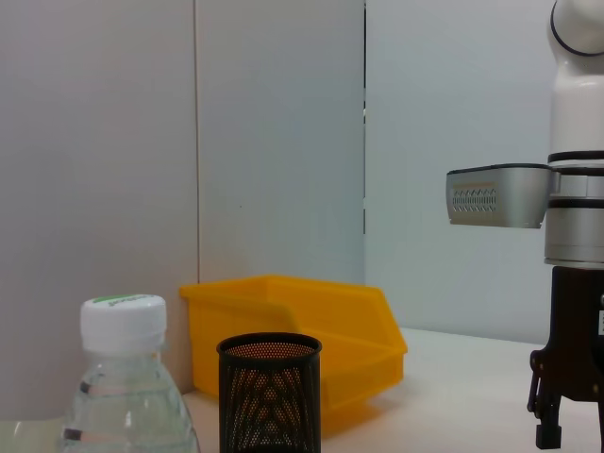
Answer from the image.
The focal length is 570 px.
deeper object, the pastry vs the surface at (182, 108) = Can't see any pastry.
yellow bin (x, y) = (311, 321)
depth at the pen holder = 42.0 centimeters.
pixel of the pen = Not visible.
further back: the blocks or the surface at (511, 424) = Not in this picture.
